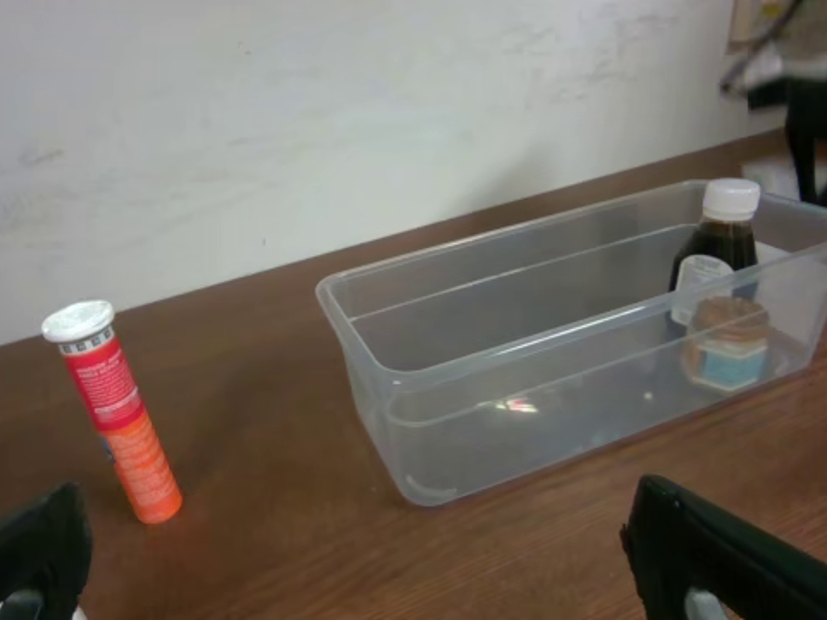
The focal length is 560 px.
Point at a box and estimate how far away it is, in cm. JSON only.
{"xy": [547, 347], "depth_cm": 27.7}
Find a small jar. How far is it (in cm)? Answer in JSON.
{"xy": [724, 352], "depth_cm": 33.6}
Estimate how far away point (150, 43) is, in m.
0.53
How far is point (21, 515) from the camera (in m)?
0.08
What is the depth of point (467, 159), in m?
0.70
